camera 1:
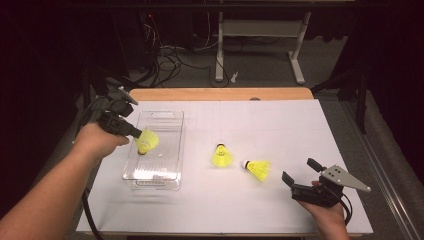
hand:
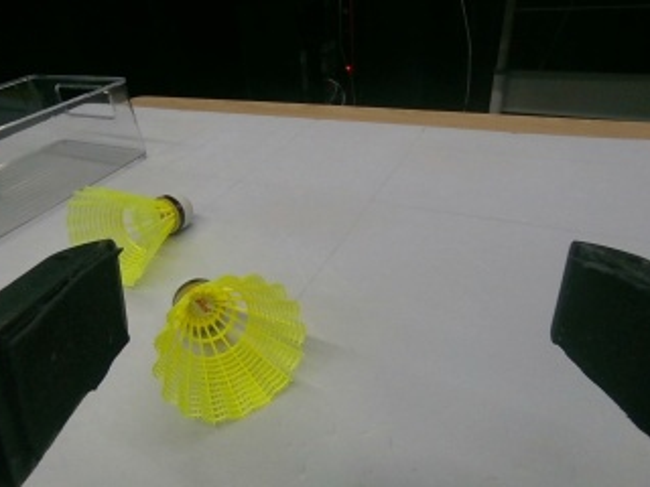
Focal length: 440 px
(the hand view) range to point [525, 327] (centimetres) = 21.6
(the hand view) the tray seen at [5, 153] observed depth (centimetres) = 31.8
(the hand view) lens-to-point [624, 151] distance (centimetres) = 36.1
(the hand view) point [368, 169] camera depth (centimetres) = 36.7
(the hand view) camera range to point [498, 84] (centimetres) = 152.2
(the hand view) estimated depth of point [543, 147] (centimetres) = 37.6
